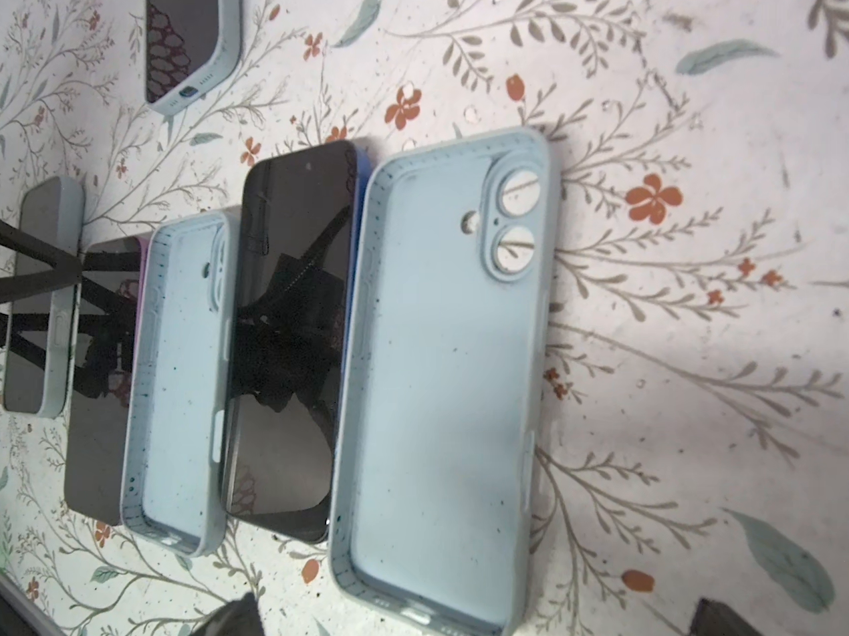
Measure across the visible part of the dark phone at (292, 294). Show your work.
Physical size ~ 14.6 cm
Edges: (267, 527), (308, 149)
Size in the image = sqrt((308 - 267)**2 + (527 - 149)**2) = 380 px
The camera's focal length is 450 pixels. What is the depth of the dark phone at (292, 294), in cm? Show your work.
Depth = focal length * physical size / size in the image = 450 * 14.6 / 380 = 17.3 cm
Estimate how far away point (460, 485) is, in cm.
15.0
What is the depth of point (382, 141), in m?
0.18
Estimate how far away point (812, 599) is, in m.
0.10
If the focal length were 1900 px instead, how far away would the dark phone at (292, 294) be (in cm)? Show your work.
Depth = focal length * physical size / size in the image = 1900 * 14.6 / 380 = 73.0 cm
